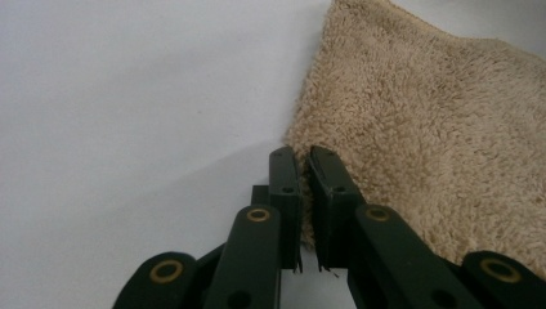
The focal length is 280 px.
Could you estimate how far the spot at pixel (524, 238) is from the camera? 9.2 centimeters
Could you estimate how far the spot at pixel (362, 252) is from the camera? 6.1 centimeters
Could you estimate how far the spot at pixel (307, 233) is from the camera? 9.1 centimeters
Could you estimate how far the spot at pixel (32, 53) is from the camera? 12.1 centimeters
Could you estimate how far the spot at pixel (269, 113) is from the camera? 12.7 centimeters
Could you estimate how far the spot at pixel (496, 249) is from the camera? 9.0 centimeters
